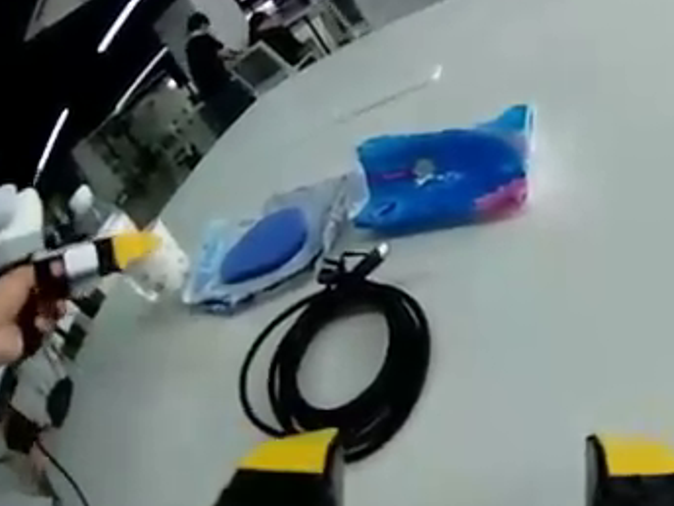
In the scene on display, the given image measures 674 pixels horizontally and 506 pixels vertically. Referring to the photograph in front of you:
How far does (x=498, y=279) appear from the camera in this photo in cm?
19.6

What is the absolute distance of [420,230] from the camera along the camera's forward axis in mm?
264

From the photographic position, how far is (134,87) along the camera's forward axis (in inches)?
205.47

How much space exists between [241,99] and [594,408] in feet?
12.151

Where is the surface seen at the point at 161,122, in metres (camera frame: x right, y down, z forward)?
(-2.566, -1.755, 5.222)

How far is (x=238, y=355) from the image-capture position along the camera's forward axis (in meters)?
0.302

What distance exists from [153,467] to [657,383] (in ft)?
1.144

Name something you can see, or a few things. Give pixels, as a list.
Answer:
- black cable (339, 354)

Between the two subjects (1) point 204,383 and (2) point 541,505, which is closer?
(2) point 541,505

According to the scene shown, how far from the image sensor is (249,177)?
2.002 ft

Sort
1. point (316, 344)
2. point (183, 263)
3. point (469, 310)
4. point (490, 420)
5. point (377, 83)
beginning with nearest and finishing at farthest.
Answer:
point (490, 420)
point (469, 310)
point (316, 344)
point (183, 263)
point (377, 83)

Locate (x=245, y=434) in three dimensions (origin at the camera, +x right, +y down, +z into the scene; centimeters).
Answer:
(-6.4, 11.1, 24.0)

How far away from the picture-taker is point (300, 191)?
39.4 cm

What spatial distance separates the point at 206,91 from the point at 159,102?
2.270 metres

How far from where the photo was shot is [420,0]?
137.3 centimetres

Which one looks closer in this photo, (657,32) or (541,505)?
(541,505)

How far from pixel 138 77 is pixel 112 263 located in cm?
618.4

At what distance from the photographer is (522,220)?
0.213m
